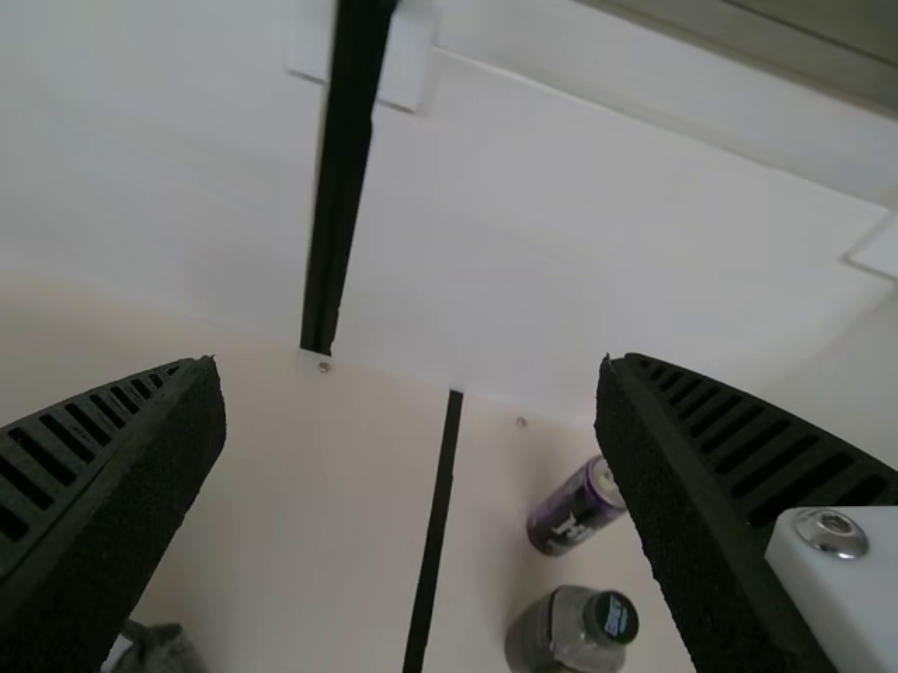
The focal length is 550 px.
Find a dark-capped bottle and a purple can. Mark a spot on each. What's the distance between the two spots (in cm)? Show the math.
Dark-capped bottle: at (570, 631), depth ≈ 43.9 cm
Purple can: at (573, 508), depth ≈ 52.8 cm
Offset in the image plane ≈ 7.5 cm
Depth offset = 52.8 - 43.9 = 8.9 cm
Total distance = √(offset in the image plane² + depth offset²) = √(7.5² + 8.9²) = 11.6 cm
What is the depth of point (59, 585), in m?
0.063
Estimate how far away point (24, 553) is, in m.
0.063
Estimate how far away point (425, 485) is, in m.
0.619
